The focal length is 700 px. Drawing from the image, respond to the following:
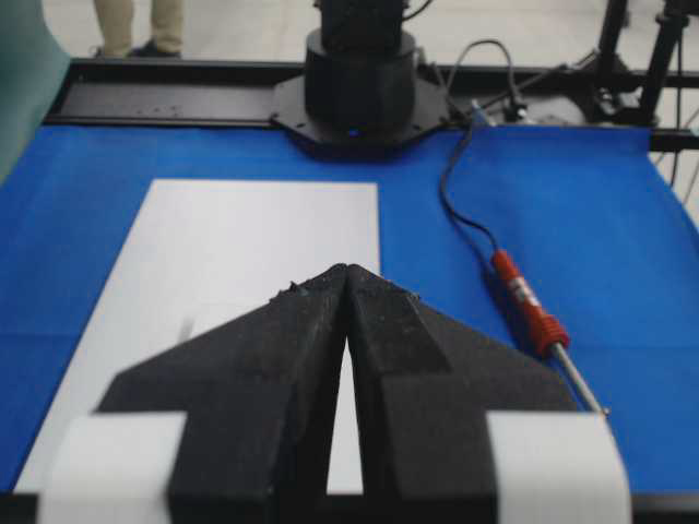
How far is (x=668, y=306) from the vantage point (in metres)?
0.510

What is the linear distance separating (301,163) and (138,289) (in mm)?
230

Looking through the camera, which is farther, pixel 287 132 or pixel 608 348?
pixel 287 132

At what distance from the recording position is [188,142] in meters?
0.717

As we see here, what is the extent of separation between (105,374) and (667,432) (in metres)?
0.351

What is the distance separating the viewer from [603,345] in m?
0.475

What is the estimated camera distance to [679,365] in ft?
1.510

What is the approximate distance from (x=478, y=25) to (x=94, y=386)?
9.407 ft

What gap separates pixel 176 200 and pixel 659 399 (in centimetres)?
42.0

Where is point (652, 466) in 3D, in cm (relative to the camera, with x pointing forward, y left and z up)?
(39.5, -18.1, -12.0)

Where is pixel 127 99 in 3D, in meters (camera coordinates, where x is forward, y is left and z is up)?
(0.779, 0.236, 0.177)

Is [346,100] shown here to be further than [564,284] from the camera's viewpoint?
Yes

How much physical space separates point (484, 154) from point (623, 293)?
22.9 cm

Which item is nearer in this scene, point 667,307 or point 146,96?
point 667,307

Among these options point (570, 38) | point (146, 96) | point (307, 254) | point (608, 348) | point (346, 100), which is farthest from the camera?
point (570, 38)

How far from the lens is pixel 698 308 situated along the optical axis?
1.664 feet

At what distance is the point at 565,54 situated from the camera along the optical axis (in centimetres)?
271.0

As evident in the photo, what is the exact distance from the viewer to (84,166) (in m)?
0.677

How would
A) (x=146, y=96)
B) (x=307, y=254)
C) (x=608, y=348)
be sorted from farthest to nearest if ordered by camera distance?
(x=146, y=96) > (x=307, y=254) > (x=608, y=348)

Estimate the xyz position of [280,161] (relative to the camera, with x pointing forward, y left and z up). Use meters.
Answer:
(0.686, 0.056, 0.095)

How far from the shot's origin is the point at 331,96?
664mm

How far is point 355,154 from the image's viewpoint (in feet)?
2.283

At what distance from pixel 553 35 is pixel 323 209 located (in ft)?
8.510
